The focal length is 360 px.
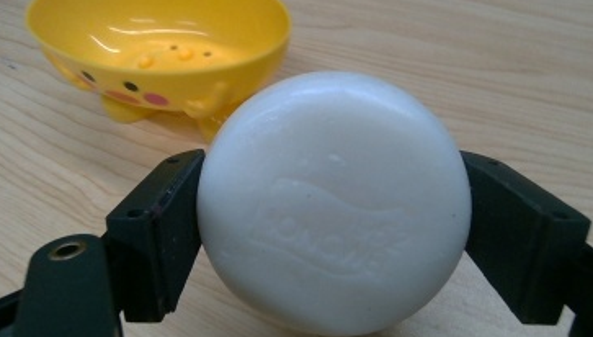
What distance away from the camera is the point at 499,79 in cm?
19.6

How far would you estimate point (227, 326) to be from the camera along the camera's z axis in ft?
0.44

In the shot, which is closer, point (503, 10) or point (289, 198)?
point (289, 198)

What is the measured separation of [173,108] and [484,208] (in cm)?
12.3

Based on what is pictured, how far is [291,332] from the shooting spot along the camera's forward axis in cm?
13.2

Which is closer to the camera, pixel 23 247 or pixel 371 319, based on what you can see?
pixel 371 319

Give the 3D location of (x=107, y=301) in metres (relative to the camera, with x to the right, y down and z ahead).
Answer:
(-0.028, 0.020, 0.052)

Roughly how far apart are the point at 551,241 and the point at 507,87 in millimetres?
155

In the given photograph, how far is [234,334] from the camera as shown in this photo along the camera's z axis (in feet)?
0.44

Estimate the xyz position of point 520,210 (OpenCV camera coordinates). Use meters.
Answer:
(0.045, 0.008, 0.072)

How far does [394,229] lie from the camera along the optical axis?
7.7 cm

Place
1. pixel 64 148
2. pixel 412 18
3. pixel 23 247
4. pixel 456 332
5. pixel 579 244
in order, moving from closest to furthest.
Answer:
pixel 579 244, pixel 456 332, pixel 23 247, pixel 64 148, pixel 412 18

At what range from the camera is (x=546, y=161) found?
16.6 cm

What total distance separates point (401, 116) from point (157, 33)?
6.36 inches

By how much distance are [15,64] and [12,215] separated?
0.391 feet

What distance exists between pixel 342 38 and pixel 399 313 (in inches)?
7.20

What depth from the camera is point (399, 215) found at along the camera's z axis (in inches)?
3.01

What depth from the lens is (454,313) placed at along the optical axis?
0.13 meters

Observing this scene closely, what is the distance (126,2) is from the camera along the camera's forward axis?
183 mm

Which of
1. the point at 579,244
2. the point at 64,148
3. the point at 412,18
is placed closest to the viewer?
the point at 579,244

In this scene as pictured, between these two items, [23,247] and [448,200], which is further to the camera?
[23,247]

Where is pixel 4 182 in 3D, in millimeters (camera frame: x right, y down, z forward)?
(-146, 7, 177)
